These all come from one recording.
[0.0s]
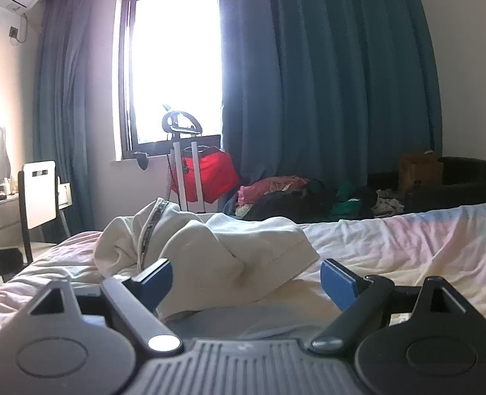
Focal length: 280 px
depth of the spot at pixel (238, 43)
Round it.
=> 1.6 m
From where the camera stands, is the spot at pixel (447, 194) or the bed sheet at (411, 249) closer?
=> the bed sheet at (411, 249)
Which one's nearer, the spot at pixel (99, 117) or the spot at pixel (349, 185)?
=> the spot at pixel (349, 185)
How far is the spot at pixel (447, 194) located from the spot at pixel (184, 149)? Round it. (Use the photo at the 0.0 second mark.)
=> 1.3 m
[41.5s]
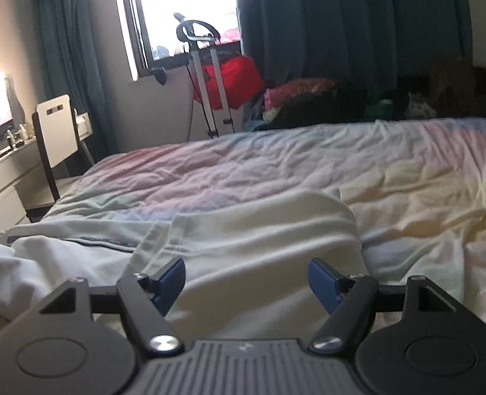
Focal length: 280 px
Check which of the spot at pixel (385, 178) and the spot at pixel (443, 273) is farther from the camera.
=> the spot at pixel (385, 178)
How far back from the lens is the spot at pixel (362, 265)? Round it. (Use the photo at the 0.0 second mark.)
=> 0.5 m
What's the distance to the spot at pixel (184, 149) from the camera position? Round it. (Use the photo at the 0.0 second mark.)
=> 1.3 m
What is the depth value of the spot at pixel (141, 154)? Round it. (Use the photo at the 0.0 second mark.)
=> 1.8 m
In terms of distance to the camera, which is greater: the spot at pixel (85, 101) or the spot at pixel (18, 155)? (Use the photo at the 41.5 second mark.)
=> the spot at pixel (85, 101)
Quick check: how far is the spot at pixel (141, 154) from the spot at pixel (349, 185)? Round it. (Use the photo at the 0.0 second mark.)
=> 1.4 m
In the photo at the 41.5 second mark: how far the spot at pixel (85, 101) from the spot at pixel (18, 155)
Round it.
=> 0.8 m
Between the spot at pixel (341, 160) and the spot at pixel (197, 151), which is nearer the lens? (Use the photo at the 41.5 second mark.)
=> the spot at pixel (341, 160)
